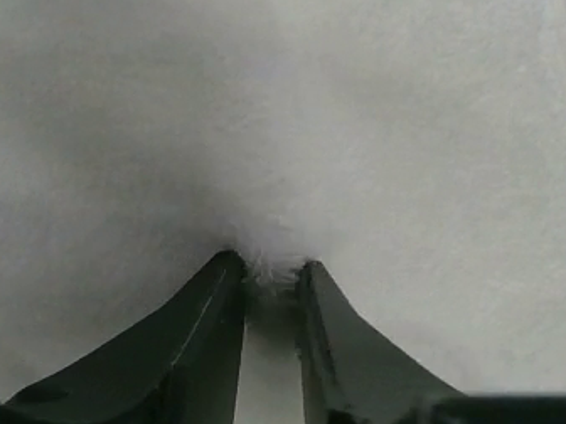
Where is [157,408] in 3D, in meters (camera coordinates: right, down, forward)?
(-0.014, 0.022, 0.074)

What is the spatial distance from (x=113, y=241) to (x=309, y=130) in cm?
5.4

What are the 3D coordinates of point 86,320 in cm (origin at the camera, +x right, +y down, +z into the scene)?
(-4.6, 2.6, 15.8)

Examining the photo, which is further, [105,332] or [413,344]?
[413,344]

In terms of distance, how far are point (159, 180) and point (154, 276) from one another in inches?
0.97

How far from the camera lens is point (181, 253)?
0.530 feet

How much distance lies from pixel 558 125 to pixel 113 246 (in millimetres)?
133

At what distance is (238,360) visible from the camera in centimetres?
15.9

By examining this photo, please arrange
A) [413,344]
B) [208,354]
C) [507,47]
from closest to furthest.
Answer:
[208,354], [507,47], [413,344]

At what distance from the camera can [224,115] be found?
0.497 ft

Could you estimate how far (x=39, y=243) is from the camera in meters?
0.147

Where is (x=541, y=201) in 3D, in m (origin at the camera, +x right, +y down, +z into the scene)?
(0.080, -0.003, 0.203)

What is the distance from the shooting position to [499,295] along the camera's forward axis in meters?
0.210

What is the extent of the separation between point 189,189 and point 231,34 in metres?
0.037

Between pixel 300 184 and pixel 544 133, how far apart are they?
0.265 feet

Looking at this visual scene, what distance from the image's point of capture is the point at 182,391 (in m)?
0.086

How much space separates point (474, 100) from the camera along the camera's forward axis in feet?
0.593

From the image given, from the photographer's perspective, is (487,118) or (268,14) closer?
(268,14)

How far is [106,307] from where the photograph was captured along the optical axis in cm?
15.9

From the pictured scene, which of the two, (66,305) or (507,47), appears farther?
(507,47)

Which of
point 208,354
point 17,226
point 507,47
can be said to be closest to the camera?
point 208,354

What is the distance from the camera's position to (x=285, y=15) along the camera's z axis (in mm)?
154

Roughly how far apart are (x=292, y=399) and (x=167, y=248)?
0.062 m
